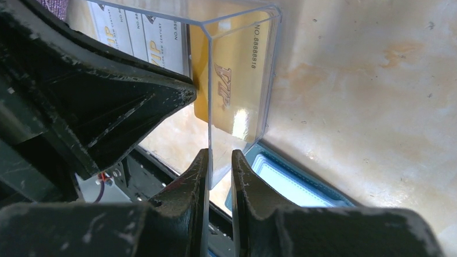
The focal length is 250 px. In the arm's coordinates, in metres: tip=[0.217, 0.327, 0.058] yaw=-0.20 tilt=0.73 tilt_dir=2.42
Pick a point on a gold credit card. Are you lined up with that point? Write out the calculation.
Gold credit card: pixel (238, 45)
Where the gripper would land if lowered straight down: (254, 129)
Offset right in the picture ≈ -0.009 m
Offset up in the picture ≈ 0.058 m
Picture right, in the arm's axes = (cos(yaw), sin(yaw)) = (cos(-0.20), sin(-0.20)) = (0.980, -0.199)
Picture up, in the arm's axes = (-sin(yaw), cos(yaw)) = (0.199, 0.980)
Move = offset right × picture right + offset up × picture up = -0.009 × (0.980, -0.199) + 0.058 × (0.199, 0.980) = (0.003, 0.059) m
New position = tip + move = (0.217, 0.327) + (0.003, 0.059) = (0.220, 0.386) m
Length of the move = √(0.003² + 0.059²) = 0.059 m
Lined up (within 0.02 m)? 0.059 ≥ 0.02, so no
